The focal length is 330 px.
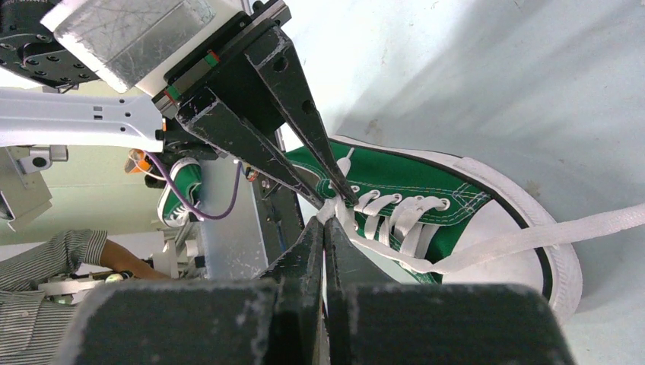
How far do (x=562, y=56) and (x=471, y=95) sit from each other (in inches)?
2.21

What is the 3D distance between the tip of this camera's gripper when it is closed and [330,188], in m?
0.09

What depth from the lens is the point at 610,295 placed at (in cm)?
16.7

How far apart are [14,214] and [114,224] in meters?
1.49

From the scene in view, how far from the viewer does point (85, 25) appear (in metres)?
0.10

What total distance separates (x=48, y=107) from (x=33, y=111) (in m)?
0.01

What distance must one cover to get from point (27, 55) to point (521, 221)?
304mm

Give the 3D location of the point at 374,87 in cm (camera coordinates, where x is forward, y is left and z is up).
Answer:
(30.9, -4.6, 9.0)

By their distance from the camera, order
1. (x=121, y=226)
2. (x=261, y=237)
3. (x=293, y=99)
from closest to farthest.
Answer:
(x=293, y=99), (x=261, y=237), (x=121, y=226)

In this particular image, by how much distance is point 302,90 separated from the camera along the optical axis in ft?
0.57

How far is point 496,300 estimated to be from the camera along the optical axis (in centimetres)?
3.3

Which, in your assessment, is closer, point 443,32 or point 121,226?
point 443,32

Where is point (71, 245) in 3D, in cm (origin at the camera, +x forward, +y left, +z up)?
(98.6, 77.3, -19.2)

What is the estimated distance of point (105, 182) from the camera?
160.7cm

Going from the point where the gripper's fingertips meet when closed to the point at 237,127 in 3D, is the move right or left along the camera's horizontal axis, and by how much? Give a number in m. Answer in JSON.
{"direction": "left", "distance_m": 0.044}

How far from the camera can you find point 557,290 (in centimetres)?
15.8

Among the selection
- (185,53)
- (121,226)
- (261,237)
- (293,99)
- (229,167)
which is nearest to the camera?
(185,53)

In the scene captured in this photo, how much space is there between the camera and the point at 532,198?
18.2cm

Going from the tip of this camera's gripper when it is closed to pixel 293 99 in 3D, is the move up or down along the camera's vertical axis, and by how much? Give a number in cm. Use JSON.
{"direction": "up", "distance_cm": 6.2}

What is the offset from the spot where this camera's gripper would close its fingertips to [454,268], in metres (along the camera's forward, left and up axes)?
(0.029, -0.071, -0.029)

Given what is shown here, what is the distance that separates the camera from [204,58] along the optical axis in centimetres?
15.1

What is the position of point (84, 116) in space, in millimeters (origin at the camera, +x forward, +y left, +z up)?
(363, 270, 74)

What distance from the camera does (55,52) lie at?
0.654ft

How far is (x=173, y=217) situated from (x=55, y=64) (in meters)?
0.75

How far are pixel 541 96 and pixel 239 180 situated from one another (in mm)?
513

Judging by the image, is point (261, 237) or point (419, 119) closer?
point (419, 119)

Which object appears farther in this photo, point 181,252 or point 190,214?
point 181,252
